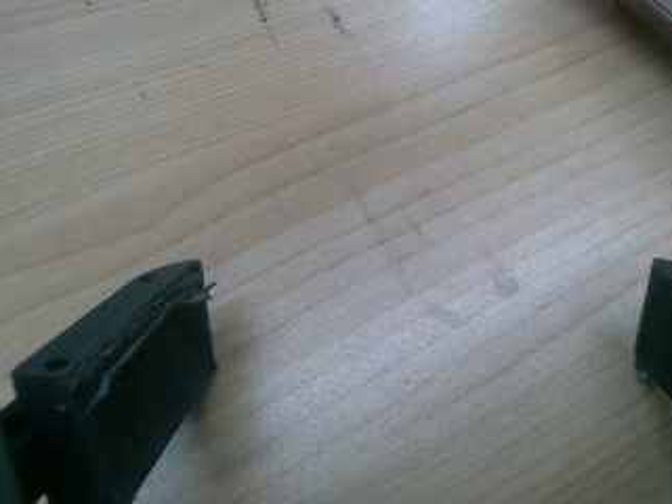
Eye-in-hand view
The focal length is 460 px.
- the depth at point 263,353?
[a] 0.062 m
[b] 0.165 m
[c] 0.038 m
[d] 0.101 m
- d
- the depth at point 244,127?
[a] 0.232 m
[b] 0.129 m
[c] 0.072 m
[d] 0.417 m
- b
- the depth at point 639,412?
[a] 0.052 m
[b] 0.088 m
- b
- the depth at point 572,246?
[a] 0.058 m
[b] 0.105 m
[c] 0.190 m
[d] 0.032 m
- b
- the depth at point 484,456?
[a] 0.054 m
[b] 0.087 m
- b
- the depth at point 236,467?
[a] 0.038 m
[b] 0.024 m
[c] 0.059 m
[d] 0.091 m
- d
- I want to know how far point 185,215 is from the camera.
[a] 0.168 m
[b] 0.118 m
- b
